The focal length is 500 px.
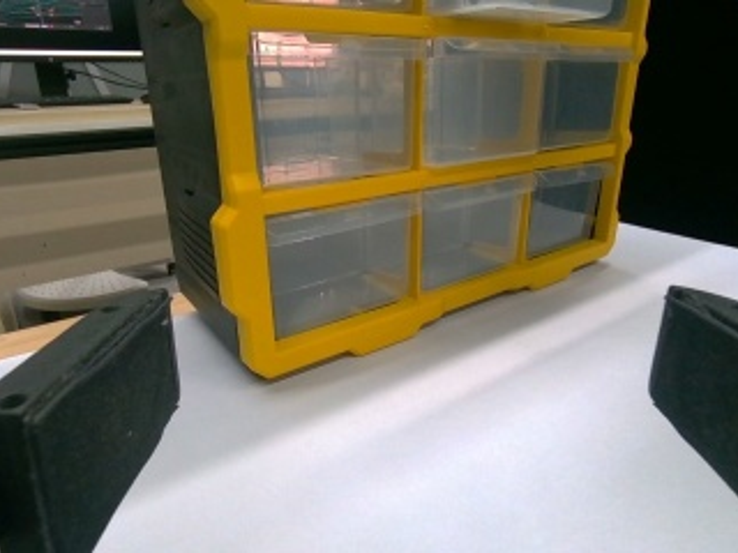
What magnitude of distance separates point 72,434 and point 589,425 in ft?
0.897

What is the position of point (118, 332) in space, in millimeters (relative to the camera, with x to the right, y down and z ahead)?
(-38, 9, 76)

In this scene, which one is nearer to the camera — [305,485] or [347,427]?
[305,485]

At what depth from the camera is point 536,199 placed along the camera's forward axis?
0.433 meters

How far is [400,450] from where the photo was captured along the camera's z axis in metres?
0.258

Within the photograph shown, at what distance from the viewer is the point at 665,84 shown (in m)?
1.195

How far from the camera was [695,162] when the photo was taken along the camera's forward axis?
1188 millimetres

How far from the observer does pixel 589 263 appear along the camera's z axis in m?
0.512

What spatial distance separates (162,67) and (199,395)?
0.208 meters

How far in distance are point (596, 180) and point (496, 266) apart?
0.145m

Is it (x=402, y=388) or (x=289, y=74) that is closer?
(x=289, y=74)

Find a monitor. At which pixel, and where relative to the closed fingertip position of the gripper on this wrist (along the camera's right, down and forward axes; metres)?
[31,24], offset (-0.942, -0.706, 1.238)

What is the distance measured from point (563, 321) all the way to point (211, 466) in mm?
280

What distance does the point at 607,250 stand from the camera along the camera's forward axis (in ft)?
1.656

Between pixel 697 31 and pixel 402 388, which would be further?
pixel 697 31

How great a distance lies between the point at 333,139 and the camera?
299mm

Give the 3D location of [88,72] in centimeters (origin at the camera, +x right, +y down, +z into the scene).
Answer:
(-92.8, -67.6, 162.6)

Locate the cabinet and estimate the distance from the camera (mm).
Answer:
(238, 231), 268 mm

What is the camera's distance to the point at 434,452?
257 mm
